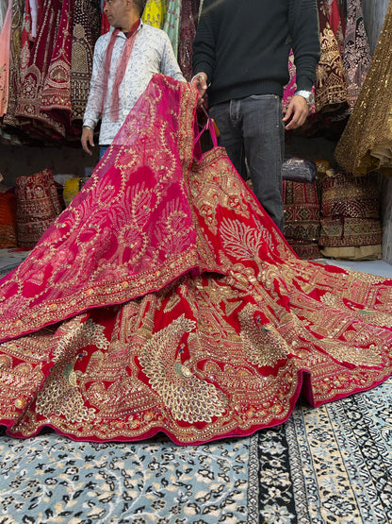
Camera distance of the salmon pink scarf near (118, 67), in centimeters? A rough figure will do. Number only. 339
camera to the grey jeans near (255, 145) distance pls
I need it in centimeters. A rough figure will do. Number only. 313
